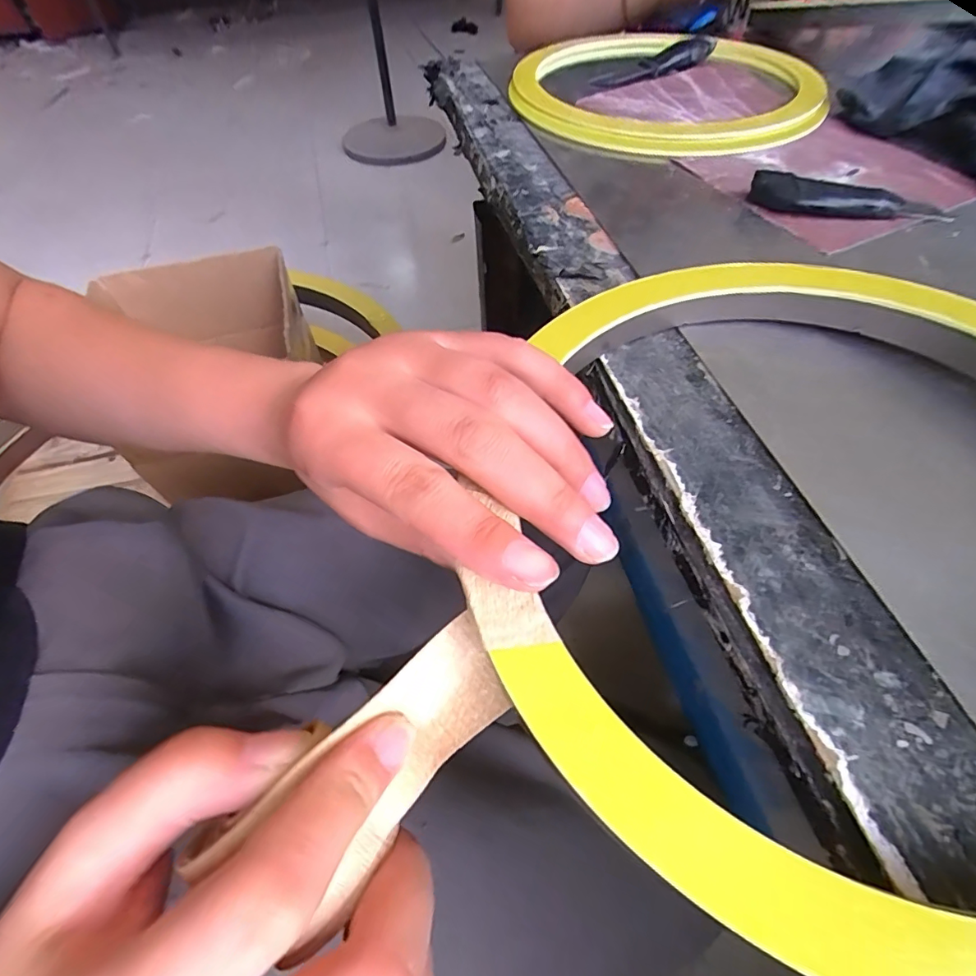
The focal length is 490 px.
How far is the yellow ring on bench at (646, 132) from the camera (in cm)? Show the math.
Endpoints: (507, 96), (828, 96)
Real size ~ 23.0 cm
Size in the image = 828 - 507 = 321 px
Depth = focal length * real size / size in the image = 490 * 23.0 / 321 = 35.1 cm
